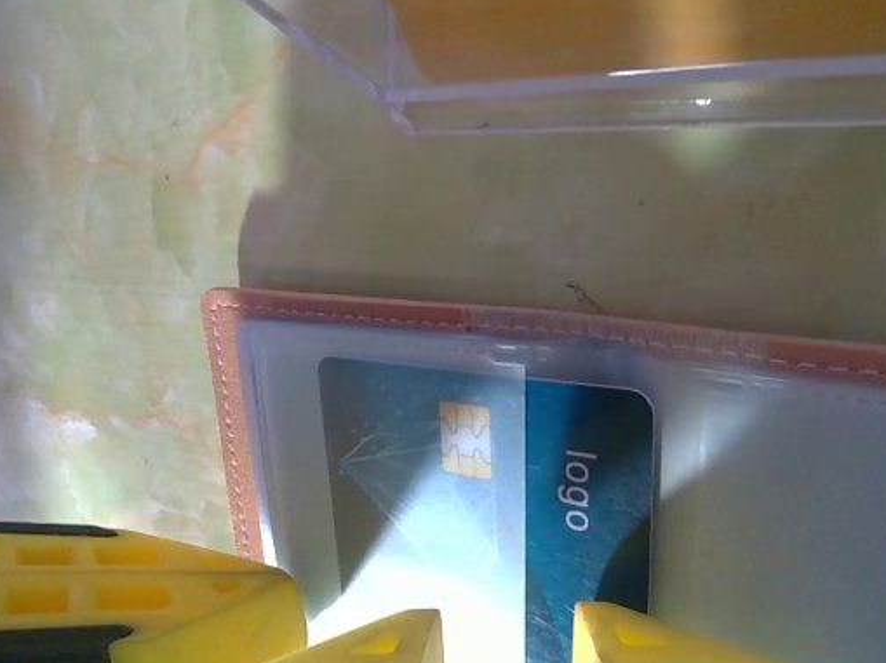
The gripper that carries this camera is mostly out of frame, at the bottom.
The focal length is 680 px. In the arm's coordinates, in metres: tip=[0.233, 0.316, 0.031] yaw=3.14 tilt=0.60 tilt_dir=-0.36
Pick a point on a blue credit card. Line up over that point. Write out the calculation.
Blue credit card: pixel (587, 479)
Spot straight below the gripper: (546, 600)
Offset right in the image ≈ 0.007 m
Offset up in the image ≈ 0.020 m
Image right, in the arm's axes = (cos(yaw), sin(yaw)) = (cos(3.14), sin(3.14)) = (-1.000, 0.002)
Image up, in the arm's axes = (-sin(yaw), cos(yaw)) = (-0.002, -1.000)
Move = offset right × image right + offset up × image up = 0.007 × (-1.000, 0.002) + 0.020 × (-0.002, -1.000) = (-0.007, -0.020) m
Target = tip + move = (0.233, 0.316) + (-0.007, -0.020) = (0.226, 0.296) m
Length of the move = √((-0.007)² + (-0.020)²) = 0.021 m
Lined up already (within 0.02 m)? 0.021 ≥ 0.02, so no
